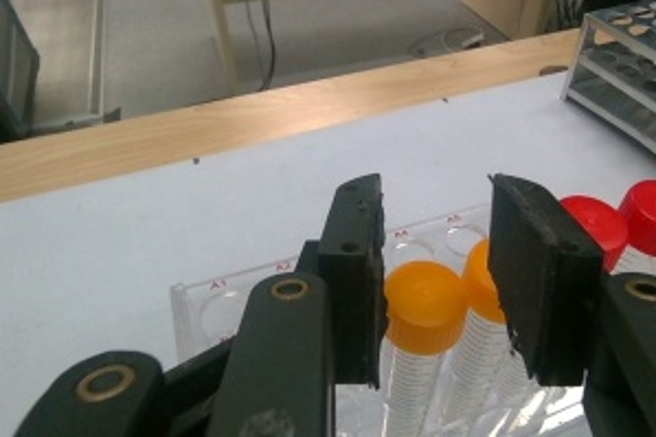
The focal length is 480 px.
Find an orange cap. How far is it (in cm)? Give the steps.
Position in the image: (424, 290)
Endpoints: (425, 262), (425, 354)
Size in pixels = 354 − 262 = 92 px
True size ≈ 1.9 cm
Depth = focal length × true size / size in pixels = 480 × 1.9 / 92 = 9.9 cm
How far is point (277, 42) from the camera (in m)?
1.929
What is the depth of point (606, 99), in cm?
36.6
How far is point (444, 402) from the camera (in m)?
0.151
